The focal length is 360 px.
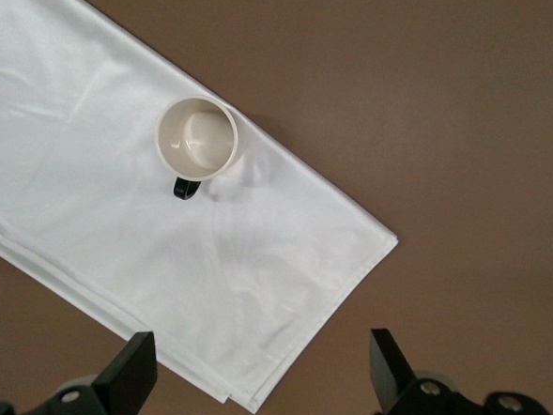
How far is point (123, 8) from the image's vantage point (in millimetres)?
464

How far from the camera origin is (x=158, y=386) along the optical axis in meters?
0.540

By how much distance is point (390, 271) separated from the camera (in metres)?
0.498

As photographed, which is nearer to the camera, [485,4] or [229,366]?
[485,4]

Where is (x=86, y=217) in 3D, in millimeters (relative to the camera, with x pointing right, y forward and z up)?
(-263, 510, -14)

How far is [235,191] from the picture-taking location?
19.29 inches

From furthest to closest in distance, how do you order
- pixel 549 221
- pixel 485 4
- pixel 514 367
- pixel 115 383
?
pixel 514 367
pixel 549 221
pixel 485 4
pixel 115 383

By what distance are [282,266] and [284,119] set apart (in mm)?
197

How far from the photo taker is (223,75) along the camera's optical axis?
0.470 m

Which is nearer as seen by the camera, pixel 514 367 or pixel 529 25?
pixel 529 25

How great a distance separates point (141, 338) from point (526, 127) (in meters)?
0.518

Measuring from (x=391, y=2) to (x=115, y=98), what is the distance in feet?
1.235

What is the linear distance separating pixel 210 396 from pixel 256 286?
0.605 feet

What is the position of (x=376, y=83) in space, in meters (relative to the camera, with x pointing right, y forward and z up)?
(0.130, 0.461, 0.161)

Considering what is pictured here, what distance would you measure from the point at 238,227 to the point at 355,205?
0.160 metres

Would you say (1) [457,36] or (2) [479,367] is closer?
(1) [457,36]

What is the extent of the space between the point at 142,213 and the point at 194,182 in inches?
3.83

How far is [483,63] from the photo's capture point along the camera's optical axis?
0.451m

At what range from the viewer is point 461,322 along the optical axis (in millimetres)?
504

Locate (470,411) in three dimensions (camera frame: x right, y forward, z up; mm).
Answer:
(54, 100, -57)

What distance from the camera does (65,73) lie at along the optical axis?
0.480m

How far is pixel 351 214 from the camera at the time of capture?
48.3 centimetres

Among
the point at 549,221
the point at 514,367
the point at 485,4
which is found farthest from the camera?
the point at 514,367
